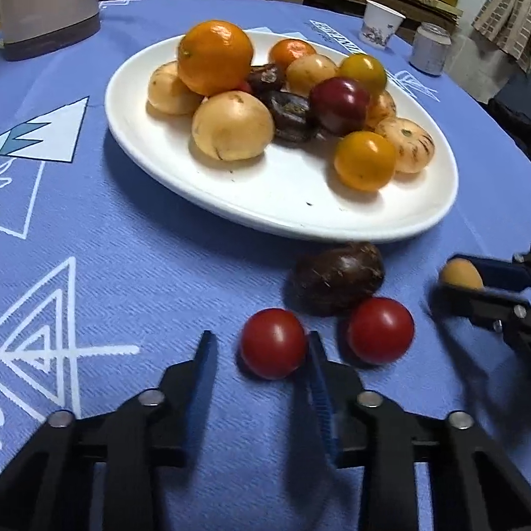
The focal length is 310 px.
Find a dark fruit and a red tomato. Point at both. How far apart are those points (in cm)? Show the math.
Dark fruit: pixel (338, 276), depth ≈ 12.1 cm
Red tomato: pixel (273, 342), depth ≈ 11.0 cm
Offset in the image plane ≈ 3.5 cm
Depth offset = 12.1 - 11.0 = 1.1 cm
Distance = √(offset in the image plane² + depth offset²) = √(3.5² + 1.1²) = 3.7 cm
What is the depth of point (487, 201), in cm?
23.8
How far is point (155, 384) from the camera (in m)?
0.114
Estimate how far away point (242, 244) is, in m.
0.158
